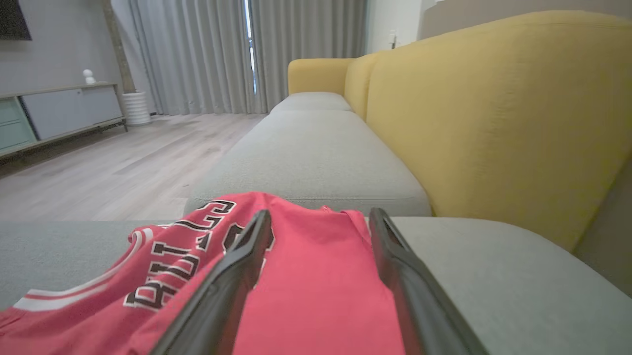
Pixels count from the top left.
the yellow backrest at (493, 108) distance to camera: 0.408 meters
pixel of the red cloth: (306, 276)
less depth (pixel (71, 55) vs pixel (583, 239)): pixel (583, 239)
